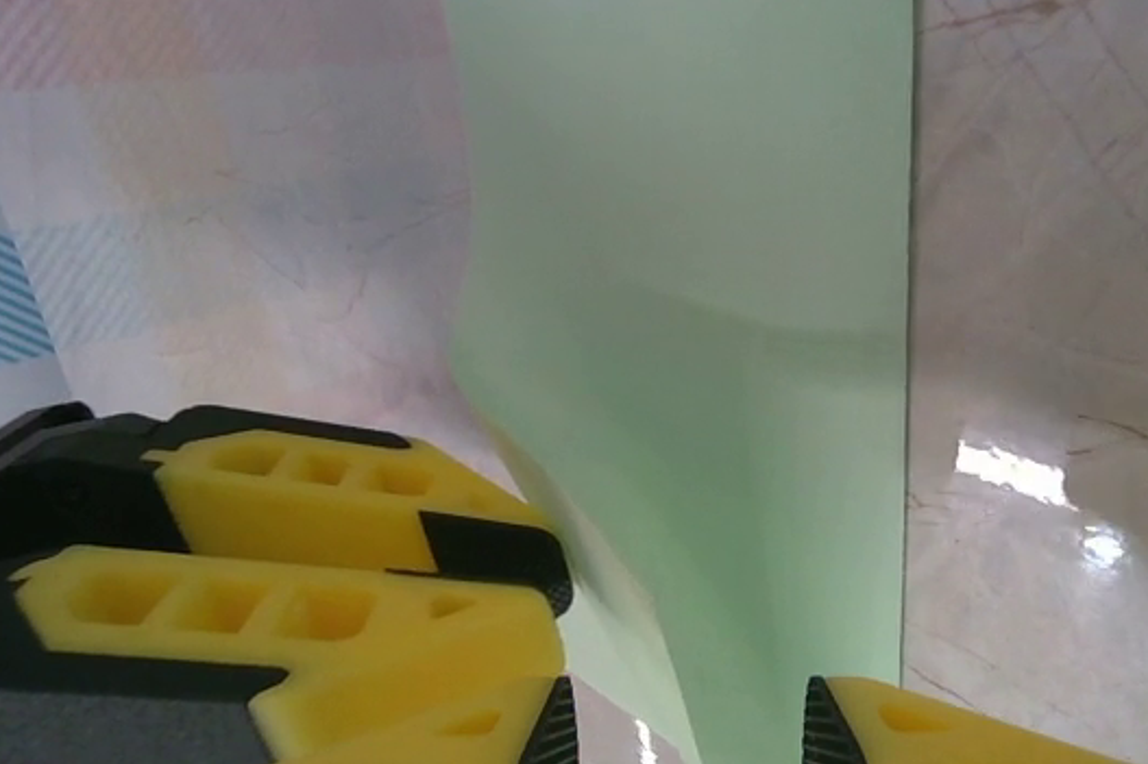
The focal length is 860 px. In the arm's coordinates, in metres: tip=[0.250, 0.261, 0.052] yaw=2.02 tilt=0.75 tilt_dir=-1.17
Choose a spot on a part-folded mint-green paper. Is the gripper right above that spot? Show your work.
Part-folded mint-green paper: pixel (682, 46)
Spot straight below the gripper: (902, 545)
Error right in the picture ~ -0.040 m
Error up in the picture ~ 0.066 m
Picture right, in the arm's axes = (cos(yaw), sin(yaw)) = (cos(2.02), sin(2.02)) = (-0.434, 0.901)
Picture up, in the arm's axes = (-sin(yaw), cos(yaw)) = (-0.901, -0.434)
Move = error right * picture right + error up * picture up = -0.040 * (-0.434, 0.901) + 0.066 * (-0.901, -0.434) = (-0.042, -0.065) m
Target = tip + move = (0.250, 0.261) + (-0.042, -0.065) = (0.208, 0.196) m
Length of the move = sqrt((-0.042)**2 + (-0.065)**2) = 0.077 m
Lined up (within 0.02 m)? 0.077 >= 0.02, so no
